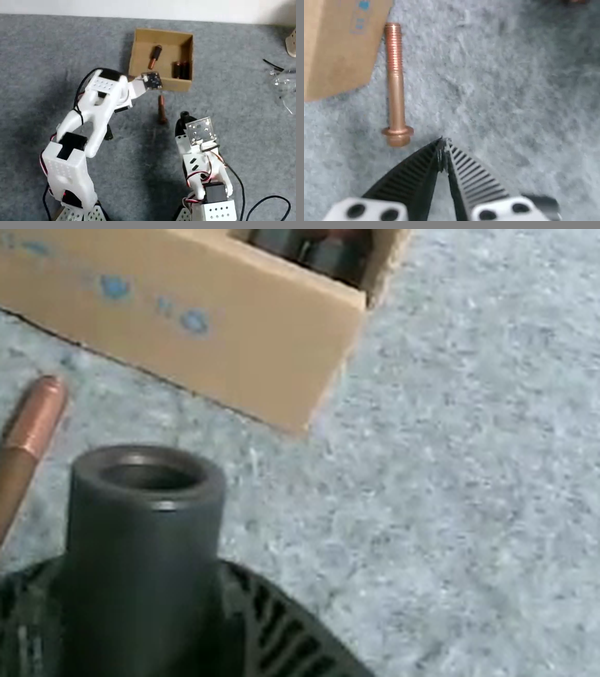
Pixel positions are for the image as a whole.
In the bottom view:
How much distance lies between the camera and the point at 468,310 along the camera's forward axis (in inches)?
12.32

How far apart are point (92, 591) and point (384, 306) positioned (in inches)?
8.04

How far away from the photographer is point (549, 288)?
1.093 feet

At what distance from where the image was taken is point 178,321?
23.6 centimetres

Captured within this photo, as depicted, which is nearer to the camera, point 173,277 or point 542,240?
point 173,277

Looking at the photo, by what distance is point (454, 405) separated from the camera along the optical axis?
283 millimetres

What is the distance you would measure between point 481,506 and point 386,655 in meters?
0.057

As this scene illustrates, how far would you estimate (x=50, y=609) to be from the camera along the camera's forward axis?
0.115 m

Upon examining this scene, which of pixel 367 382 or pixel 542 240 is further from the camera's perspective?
pixel 542 240

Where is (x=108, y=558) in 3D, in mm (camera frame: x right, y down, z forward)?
(-23, 13, 113)

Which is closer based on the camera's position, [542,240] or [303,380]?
[303,380]

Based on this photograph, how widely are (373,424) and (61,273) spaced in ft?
0.317

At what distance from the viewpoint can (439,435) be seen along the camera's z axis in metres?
0.273

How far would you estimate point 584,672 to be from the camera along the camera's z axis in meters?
0.239

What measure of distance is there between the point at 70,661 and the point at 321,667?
0.033 meters

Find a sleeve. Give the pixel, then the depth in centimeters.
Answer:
[143, 531], 11.2 centimeters

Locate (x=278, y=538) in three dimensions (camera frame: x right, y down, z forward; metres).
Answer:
(-0.005, 0.021, 0.234)

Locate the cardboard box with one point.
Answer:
(118,294)

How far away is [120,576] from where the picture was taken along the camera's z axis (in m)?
0.113
